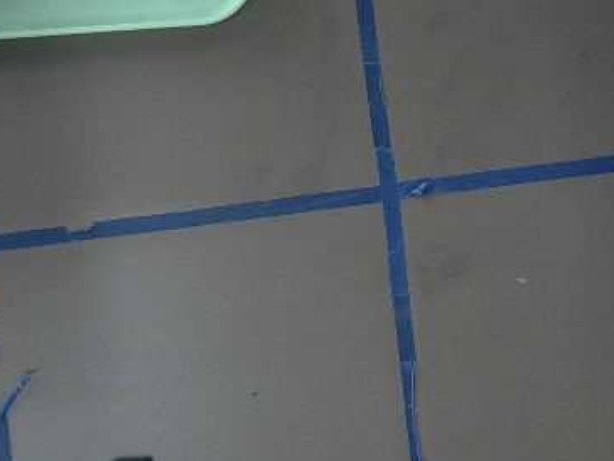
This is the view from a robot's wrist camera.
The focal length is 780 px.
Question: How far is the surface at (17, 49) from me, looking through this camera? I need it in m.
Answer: 0.449 m.

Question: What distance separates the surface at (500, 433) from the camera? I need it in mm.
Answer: 475 mm.

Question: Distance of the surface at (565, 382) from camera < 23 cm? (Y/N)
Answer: N.

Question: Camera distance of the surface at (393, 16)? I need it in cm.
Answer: 44.7 cm.

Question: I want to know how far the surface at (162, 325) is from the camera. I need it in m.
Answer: 0.468 m.

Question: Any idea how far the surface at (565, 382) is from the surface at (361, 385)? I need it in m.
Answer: 0.123 m.

